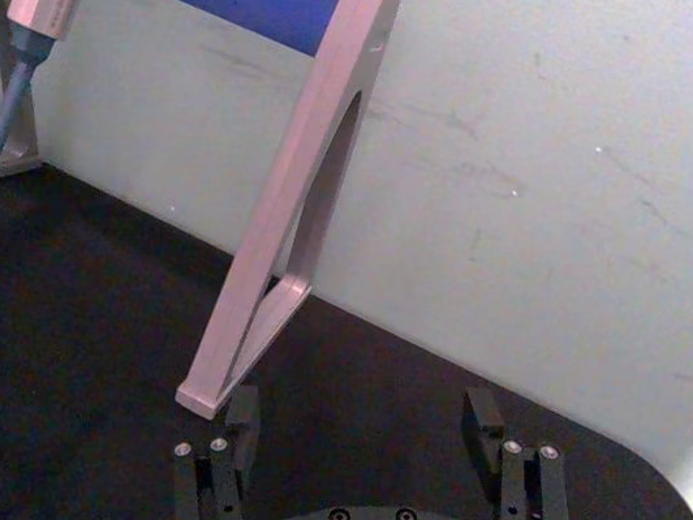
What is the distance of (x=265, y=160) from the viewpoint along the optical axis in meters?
0.428

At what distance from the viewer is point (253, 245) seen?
0.899ft

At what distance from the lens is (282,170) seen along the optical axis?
265 millimetres

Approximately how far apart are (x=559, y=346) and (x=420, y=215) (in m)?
0.153

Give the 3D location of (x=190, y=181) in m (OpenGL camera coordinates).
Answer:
(-0.139, 0.070, -0.454)

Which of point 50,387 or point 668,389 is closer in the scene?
point 50,387

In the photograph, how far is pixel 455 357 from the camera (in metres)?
0.441

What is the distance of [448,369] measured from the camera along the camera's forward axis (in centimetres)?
42.9

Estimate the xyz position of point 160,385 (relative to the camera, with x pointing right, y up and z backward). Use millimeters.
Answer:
(-111, -75, -307)

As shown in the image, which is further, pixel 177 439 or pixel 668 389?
pixel 668 389

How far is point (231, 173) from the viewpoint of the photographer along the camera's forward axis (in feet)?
1.447

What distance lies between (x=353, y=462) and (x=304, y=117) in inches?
7.98

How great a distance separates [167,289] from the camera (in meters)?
0.384

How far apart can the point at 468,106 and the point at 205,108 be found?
21.5cm

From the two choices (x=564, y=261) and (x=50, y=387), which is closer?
(x=50, y=387)

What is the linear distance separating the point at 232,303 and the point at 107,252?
17.1cm

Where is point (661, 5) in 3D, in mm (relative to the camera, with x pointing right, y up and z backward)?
(197, 159, -316)

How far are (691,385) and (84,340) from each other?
437 mm

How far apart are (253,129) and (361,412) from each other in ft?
0.782

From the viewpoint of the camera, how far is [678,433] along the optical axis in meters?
0.415

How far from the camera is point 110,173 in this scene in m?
0.472
